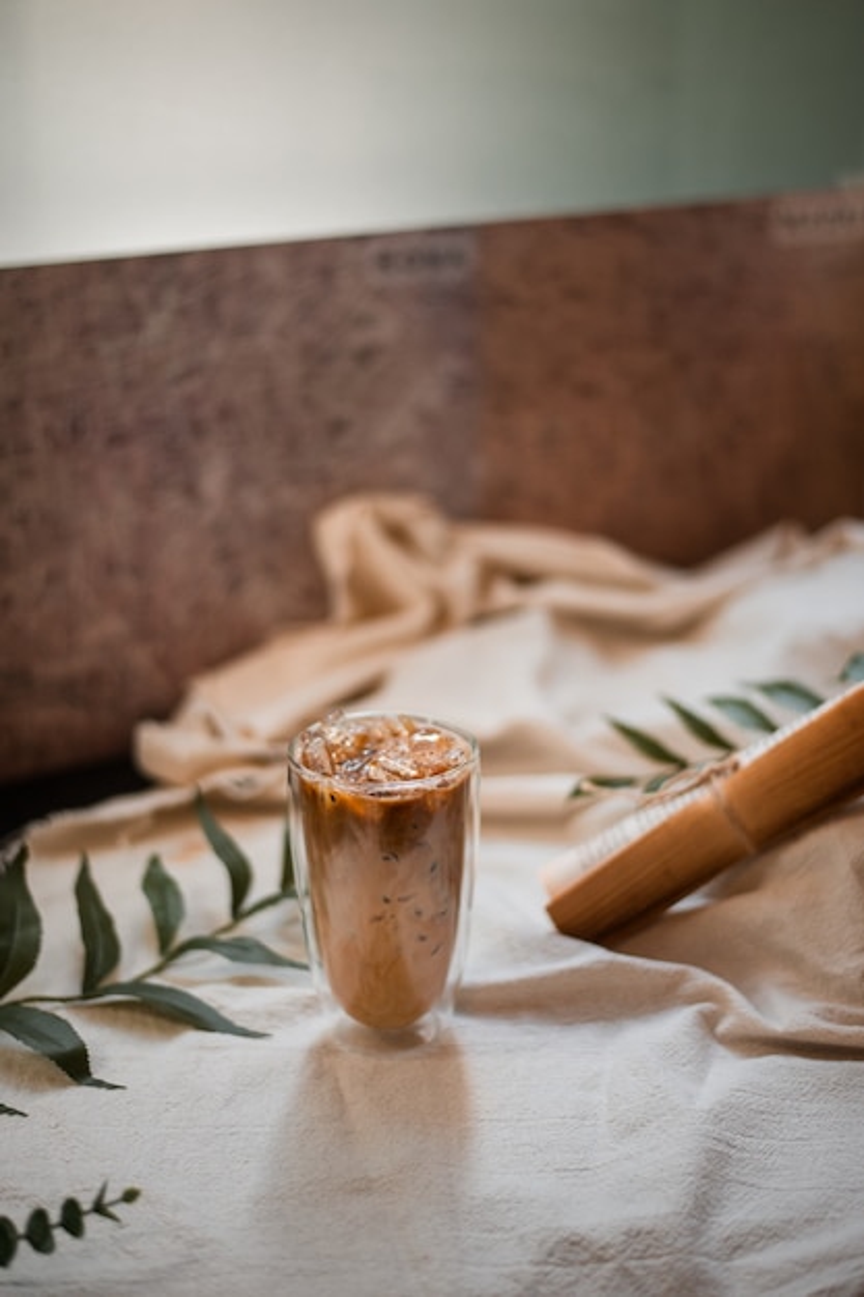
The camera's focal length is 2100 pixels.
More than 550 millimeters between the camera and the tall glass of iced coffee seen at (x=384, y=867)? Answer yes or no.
Yes

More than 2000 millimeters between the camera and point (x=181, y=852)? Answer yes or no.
No

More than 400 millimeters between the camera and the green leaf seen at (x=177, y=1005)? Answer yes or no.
Yes

